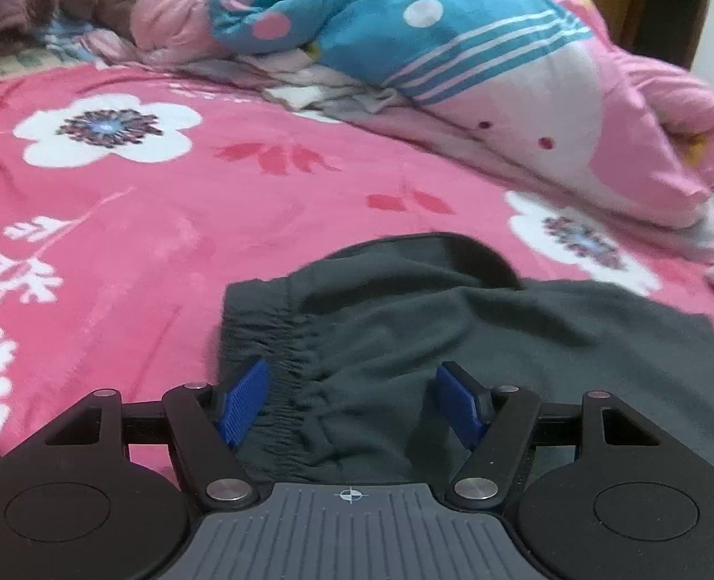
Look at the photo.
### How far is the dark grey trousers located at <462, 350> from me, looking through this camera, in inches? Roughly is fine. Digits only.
7

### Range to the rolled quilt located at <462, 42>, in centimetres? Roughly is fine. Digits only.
48

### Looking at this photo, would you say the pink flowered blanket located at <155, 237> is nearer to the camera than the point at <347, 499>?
no

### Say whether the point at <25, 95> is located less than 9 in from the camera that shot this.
no

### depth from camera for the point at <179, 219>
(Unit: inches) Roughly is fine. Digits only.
11

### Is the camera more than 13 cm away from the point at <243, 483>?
no

